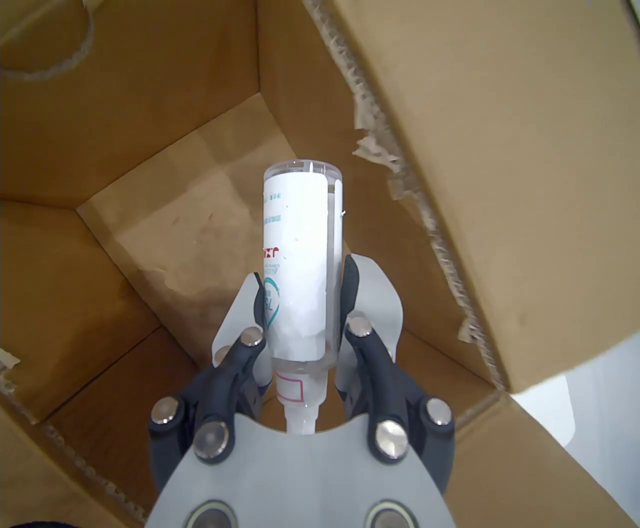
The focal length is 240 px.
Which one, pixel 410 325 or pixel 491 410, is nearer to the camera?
pixel 491 410

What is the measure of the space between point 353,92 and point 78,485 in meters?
0.242

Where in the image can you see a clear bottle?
(300,236)

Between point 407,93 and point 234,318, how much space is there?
12.7cm

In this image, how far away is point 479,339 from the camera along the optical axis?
14.0cm

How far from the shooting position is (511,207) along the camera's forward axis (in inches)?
4.68

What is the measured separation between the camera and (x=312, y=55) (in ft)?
0.398

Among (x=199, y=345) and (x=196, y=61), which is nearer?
(x=196, y=61)

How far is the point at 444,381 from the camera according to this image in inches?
7.04

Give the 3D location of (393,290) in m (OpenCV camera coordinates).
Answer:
(0.033, 0.012, 0.100)

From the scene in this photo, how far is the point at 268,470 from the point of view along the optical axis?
0.051 metres

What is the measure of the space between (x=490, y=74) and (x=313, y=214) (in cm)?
10.8

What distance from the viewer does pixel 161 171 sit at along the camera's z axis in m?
0.233

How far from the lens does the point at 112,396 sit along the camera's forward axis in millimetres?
163

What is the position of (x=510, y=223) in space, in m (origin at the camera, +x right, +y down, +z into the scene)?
(0.103, -0.021, 0.121)

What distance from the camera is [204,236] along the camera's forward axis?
0.249 metres

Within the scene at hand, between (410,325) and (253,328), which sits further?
(410,325)

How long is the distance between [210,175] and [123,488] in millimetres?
247
